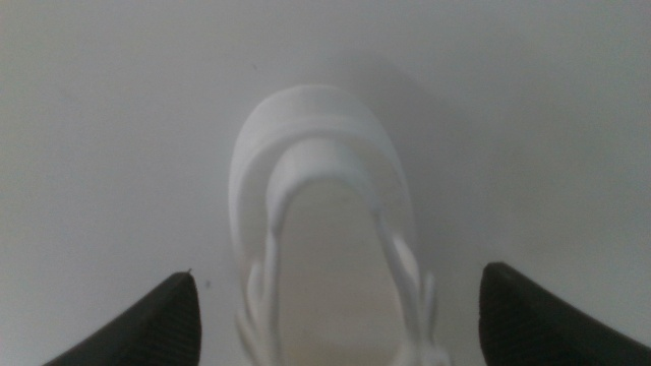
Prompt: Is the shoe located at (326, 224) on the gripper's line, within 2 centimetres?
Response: Yes

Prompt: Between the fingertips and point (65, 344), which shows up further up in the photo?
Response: The fingertips are further up in the photo.

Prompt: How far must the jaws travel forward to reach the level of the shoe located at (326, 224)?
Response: Something like 2.4 centimetres.

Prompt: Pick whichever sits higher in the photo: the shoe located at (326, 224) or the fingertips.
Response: The shoe located at (326, 224) is higher in the photo.

